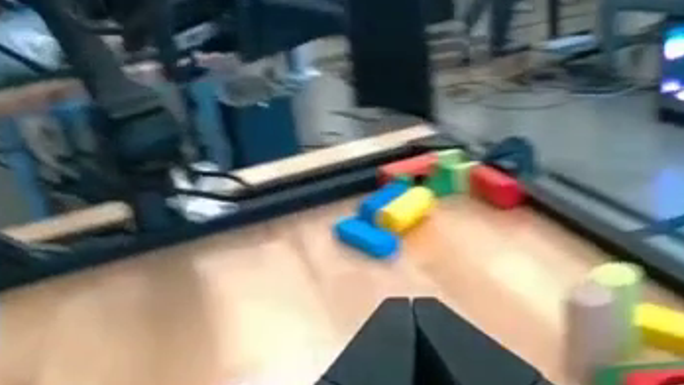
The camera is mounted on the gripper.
extra camera distance the surface at x=101, y=291 compared to the surface at x=358, y=309 (inches): 4.1
closest to lens, the surface at x=572, y=95 or the surface at x=405, y=242: surface at x=405, y=242
depth margin the surface at x=669, y=380 over the surface at x=382, y=384 (inches): 11.2
range to the surface at x=138, y=130 (inches): 25.6
the surface at x=572, y=95 distance from the surface at x=358, y=309 (inches): 153.2
the surface at x=382, y=384 → the surface at x=138, y=130 length (inches): 24.3
